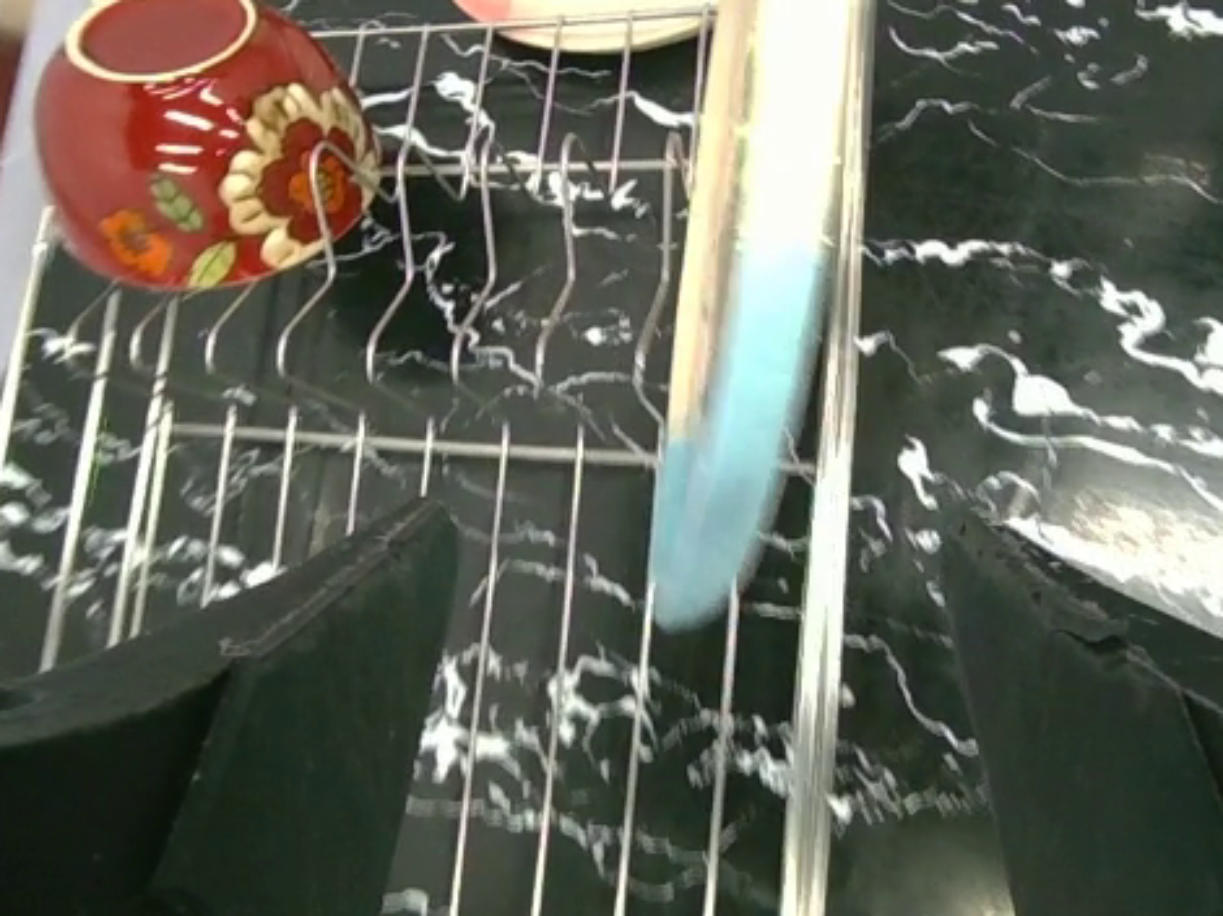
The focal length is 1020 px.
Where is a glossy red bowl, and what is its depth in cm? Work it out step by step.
Pixel: (191, 107)
Edge pixels: (47, 180), (348, 85)
Apparent span = √((348 − 47)² + (180 − 85)²) = 316 px
Physical span ≈ 10.1 cm
Distance = focal length × physical span / apparent span = 1020 × 10.1 / 316 = 32.6 cm
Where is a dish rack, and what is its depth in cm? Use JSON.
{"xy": [183, 441], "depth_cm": 43.6}
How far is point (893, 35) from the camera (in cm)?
38.5
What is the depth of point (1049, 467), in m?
0.343
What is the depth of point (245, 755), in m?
0.084
